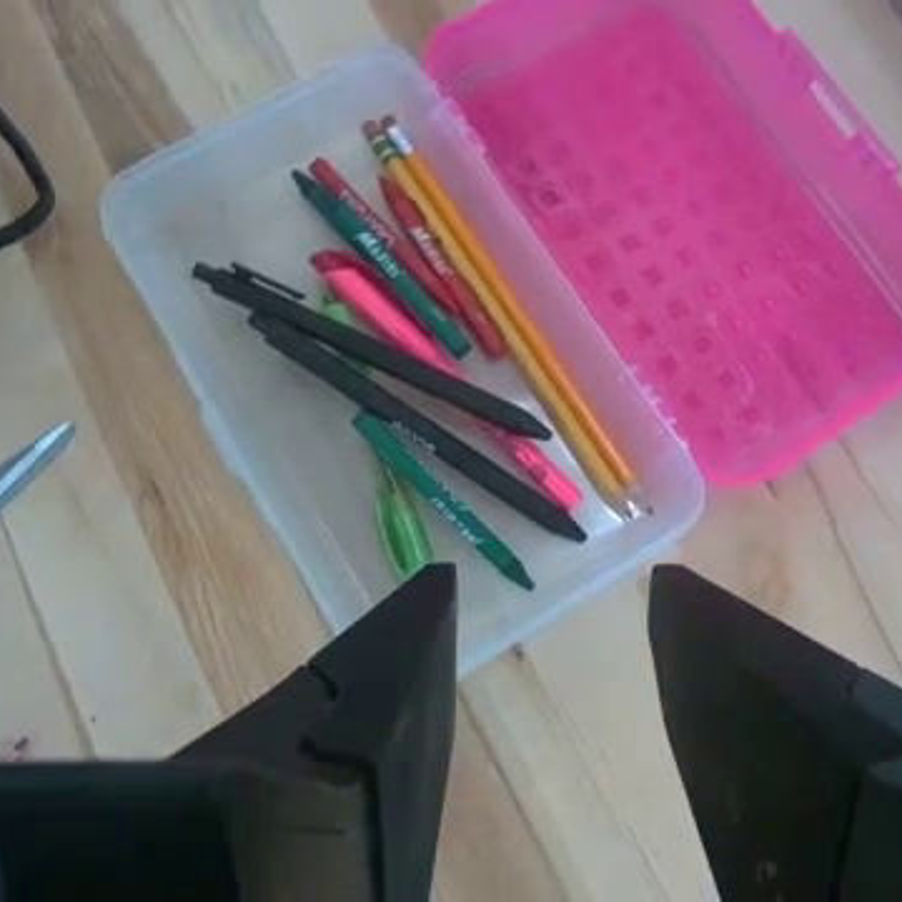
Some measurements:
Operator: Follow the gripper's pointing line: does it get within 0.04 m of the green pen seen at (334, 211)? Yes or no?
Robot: no
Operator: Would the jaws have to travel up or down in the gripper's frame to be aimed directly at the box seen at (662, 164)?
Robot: up
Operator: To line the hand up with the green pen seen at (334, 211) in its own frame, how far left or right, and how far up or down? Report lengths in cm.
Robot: 6.8 cm left, 3.4 cm up
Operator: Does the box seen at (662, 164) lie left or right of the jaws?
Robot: right
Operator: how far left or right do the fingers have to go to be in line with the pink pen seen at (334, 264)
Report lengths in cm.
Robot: 6.7 cm left
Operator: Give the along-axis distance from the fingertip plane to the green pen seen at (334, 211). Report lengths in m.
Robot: 0.238 m
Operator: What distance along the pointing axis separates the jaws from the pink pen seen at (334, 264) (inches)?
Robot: 8.8 in
